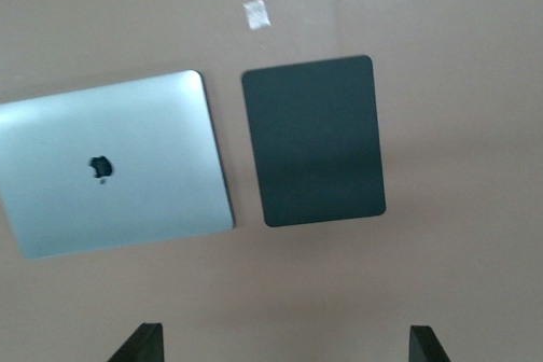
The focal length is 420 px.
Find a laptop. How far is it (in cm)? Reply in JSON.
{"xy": [112, 166], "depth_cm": 54.5}
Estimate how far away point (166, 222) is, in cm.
56.4
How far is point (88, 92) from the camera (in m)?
0.52
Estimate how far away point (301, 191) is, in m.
0.55
